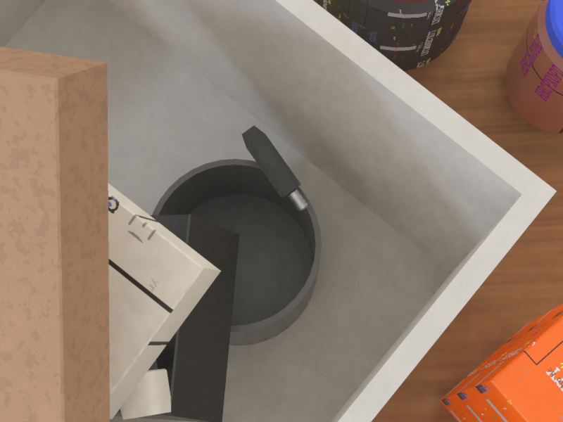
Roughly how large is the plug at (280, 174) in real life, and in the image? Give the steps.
Physical span ≈ 4.8 cm
Edges: (247, 129), (304, 208)
Span in the image = √((304 - 247)² + (208 - 129)²) = 97 px
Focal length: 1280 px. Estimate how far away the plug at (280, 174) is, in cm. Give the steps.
Depth = focal length · physical span / span in the image = 1280 · 4.8 / 97 = 63.3 cm
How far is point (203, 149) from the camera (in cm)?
72.8
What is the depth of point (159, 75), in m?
0.74
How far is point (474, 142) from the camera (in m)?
0.51
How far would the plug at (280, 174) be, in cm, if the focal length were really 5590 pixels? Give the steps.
Depth = focal length · physical span / span in the image = 5590 · 4.8 / 97 = 276.6 cm
